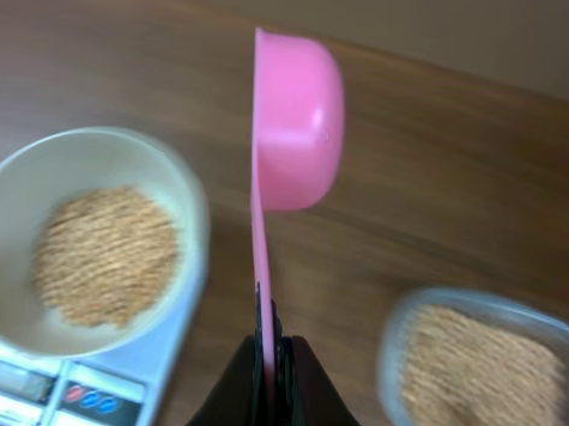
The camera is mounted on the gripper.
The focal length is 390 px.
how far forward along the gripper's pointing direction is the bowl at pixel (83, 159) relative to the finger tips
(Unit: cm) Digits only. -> 23.5
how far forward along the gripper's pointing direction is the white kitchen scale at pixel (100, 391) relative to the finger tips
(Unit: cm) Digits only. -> 14.9
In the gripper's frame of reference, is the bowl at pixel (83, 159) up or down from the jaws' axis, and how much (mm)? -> down: 22
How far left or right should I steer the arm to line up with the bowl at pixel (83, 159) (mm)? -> left: 160
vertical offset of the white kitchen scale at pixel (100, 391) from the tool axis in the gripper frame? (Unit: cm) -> down: 18.9
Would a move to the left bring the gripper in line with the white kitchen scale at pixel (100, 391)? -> Yes
